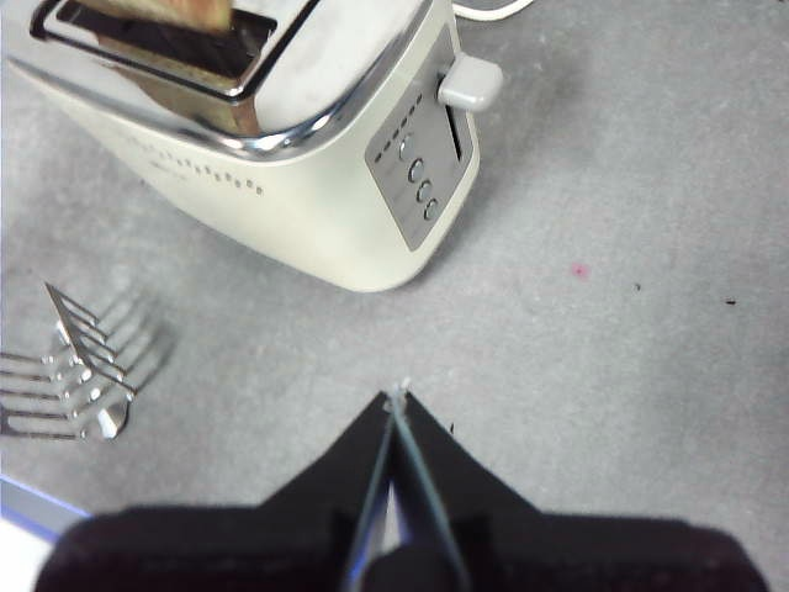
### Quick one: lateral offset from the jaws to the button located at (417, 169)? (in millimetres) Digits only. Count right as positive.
8

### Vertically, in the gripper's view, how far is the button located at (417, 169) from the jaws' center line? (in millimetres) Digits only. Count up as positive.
25

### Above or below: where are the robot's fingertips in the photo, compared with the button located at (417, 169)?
below

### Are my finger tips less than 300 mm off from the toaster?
yes

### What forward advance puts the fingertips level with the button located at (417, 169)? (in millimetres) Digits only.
196

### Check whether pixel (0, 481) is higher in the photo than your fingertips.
no

